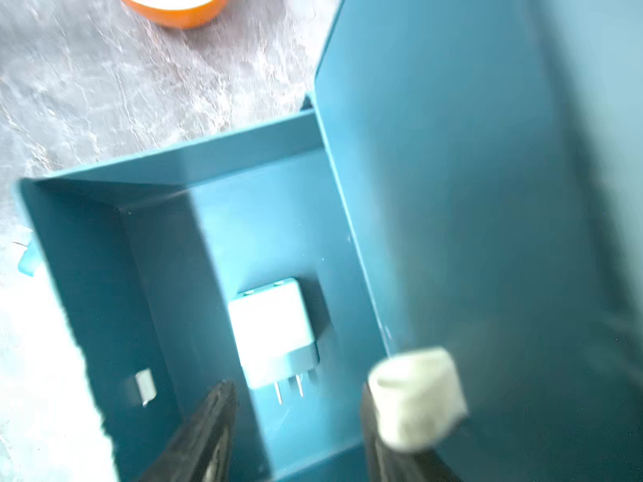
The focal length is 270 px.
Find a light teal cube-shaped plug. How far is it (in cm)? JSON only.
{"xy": [273, 329], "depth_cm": 14.4}
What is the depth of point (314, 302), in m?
0.17
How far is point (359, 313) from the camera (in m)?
0.18
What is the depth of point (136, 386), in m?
0.12
